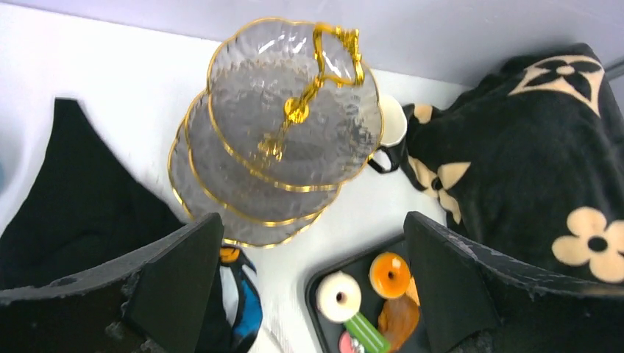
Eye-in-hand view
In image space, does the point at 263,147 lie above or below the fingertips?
above
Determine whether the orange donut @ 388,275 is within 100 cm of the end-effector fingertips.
yes
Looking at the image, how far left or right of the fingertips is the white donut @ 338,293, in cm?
3.5 right
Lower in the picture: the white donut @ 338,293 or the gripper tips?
the white donut @ 338,293
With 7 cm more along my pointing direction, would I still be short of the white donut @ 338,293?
yes
